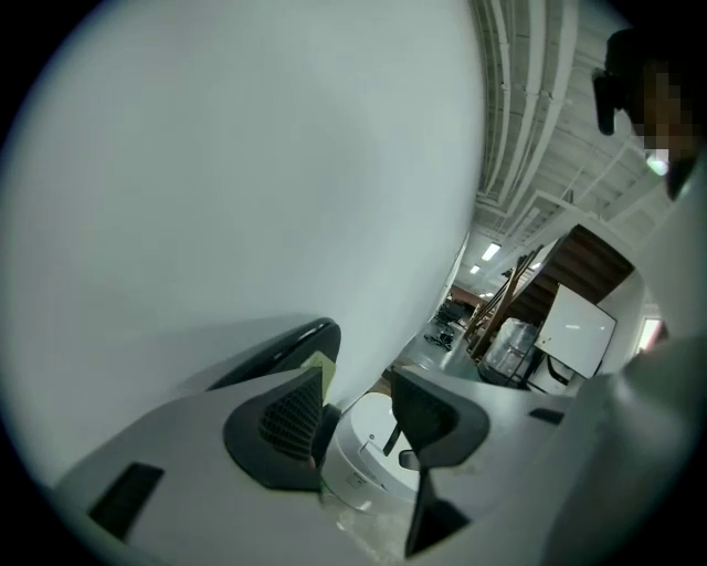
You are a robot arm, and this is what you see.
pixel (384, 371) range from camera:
1.65 metres
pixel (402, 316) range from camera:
1.01 metres
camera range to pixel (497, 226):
2.27 metres
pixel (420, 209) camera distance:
0.50 metres
